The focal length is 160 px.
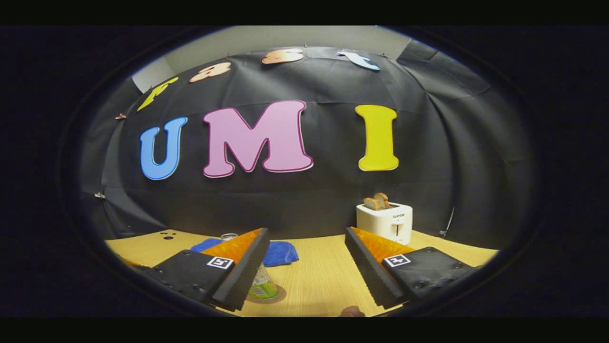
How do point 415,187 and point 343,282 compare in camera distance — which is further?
point 415,187

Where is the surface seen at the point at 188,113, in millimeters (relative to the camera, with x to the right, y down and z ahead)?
(-473, -285, 413)

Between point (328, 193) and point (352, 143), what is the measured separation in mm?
216

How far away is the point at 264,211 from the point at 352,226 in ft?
1.150

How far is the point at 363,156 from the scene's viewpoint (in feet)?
1.677

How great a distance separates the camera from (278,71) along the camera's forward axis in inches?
18.06

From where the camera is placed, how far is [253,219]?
498 millimetres

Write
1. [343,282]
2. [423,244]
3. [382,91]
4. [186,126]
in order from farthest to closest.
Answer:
[382,91]
[186,126]
[423,244]
[343,282]

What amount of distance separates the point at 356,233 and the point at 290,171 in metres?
0.384

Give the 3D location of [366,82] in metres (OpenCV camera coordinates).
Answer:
(0.262, -0.465, 0.501)

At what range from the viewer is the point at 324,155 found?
0.499m

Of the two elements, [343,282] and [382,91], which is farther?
[382,91]

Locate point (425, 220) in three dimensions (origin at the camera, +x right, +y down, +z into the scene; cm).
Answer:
(60.8, 25.9, 55.9)

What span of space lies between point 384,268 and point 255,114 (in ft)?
1.788

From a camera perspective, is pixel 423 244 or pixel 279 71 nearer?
pixel 423 244

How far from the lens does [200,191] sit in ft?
1.483

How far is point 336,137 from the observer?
0.497m

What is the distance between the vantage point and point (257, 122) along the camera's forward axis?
460 millimetres

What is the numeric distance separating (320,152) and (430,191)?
23.53 inches

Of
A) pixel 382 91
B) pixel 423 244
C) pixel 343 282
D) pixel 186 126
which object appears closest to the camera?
pixel 343 282

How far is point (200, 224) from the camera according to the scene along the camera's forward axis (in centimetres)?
47.0

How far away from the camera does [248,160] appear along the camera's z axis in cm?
46.7

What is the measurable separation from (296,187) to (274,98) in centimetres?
36.8
